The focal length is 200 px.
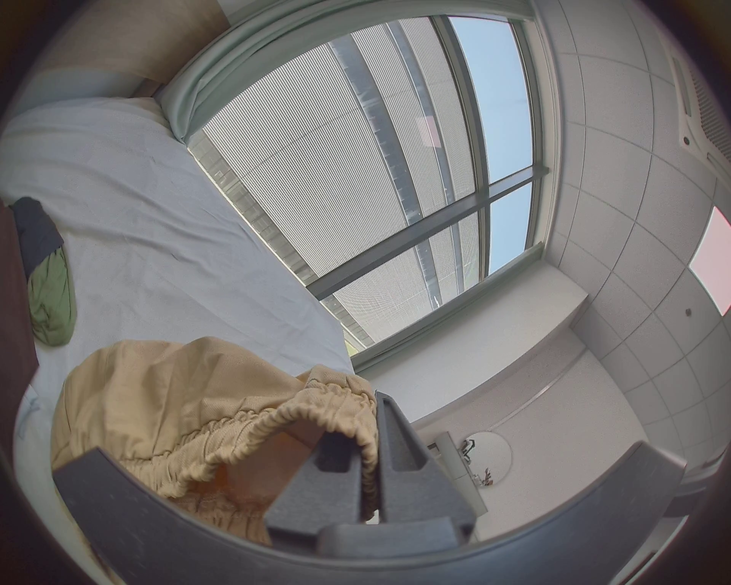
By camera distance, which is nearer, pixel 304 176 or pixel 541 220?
pixel 304 176

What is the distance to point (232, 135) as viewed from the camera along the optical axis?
0.71 metres

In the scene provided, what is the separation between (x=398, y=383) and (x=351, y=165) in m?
1.98

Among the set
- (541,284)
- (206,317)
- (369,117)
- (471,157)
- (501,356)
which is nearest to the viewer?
(206,317)

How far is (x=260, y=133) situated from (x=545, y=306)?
2.95 metres

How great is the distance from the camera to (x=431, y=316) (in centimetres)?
201.7

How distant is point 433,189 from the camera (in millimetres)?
1359

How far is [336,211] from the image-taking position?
4.066 feet

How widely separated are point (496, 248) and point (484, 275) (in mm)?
337

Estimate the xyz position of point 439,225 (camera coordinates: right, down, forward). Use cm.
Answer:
(57.2, -52.0, 141.5)

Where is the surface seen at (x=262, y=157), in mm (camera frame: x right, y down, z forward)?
(-550, -726, 859)

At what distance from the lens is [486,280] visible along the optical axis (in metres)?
2.02

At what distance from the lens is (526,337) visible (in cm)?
169.3

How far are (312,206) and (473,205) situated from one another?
124.6 centimetres

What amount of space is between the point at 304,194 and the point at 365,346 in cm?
163.4

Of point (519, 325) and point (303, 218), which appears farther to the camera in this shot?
point (519, 325)

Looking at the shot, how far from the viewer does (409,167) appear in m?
1.19

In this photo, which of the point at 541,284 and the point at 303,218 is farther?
the point at 541,284

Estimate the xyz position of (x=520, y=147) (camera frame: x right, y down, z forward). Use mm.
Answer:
(1461, -1371, 1282)

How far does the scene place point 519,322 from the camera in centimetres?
180.7

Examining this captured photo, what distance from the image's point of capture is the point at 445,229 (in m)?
1.53

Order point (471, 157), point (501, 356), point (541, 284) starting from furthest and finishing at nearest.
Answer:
1. point (541, 284)
2. point (501, 356)
3. point (471, 157)

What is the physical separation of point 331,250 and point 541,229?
2576 mm
